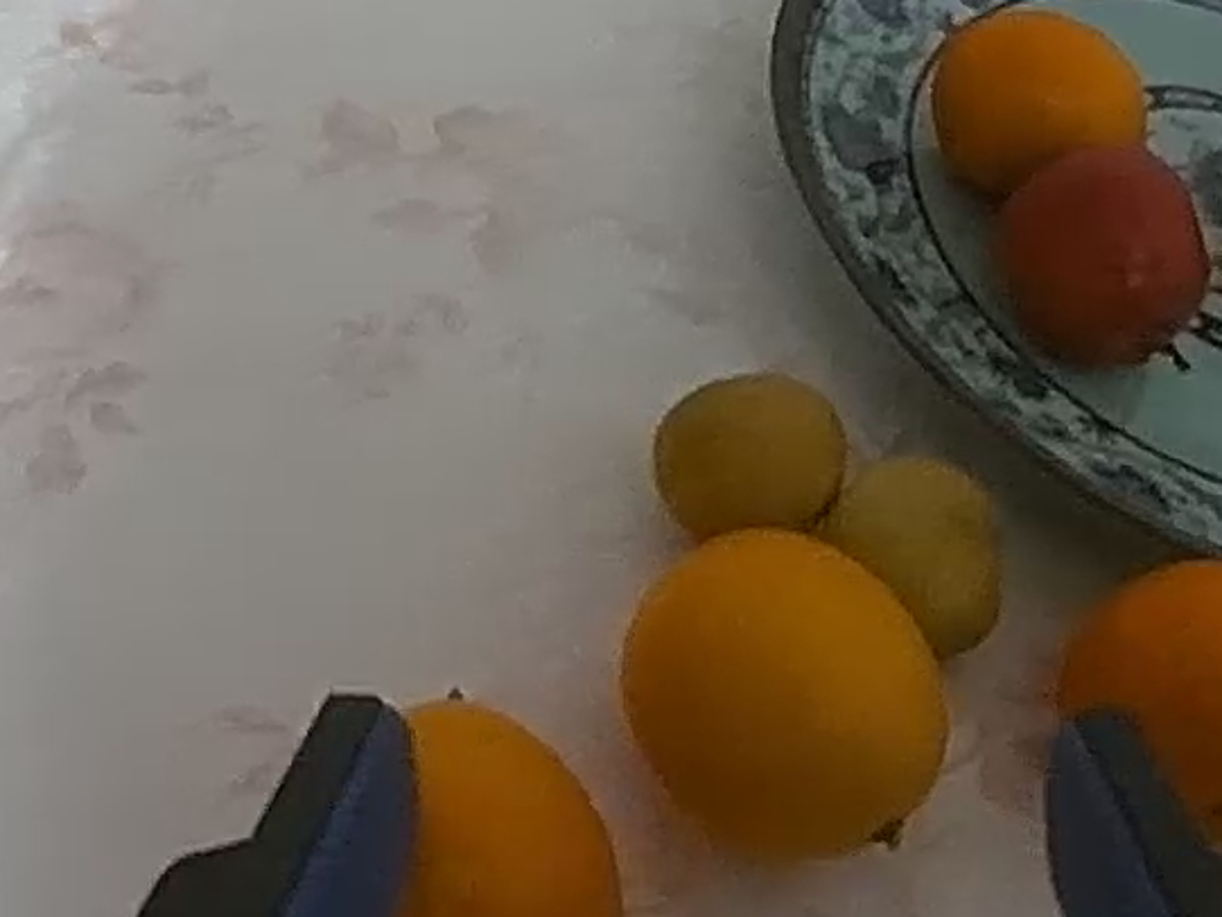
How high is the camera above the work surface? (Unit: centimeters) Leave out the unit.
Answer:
15.6
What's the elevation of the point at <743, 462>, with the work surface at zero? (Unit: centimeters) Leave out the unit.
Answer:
1.9
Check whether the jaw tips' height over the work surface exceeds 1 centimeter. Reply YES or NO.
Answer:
YES
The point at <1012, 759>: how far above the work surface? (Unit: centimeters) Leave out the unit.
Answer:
0.0
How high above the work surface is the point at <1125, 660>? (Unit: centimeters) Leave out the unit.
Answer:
2.5
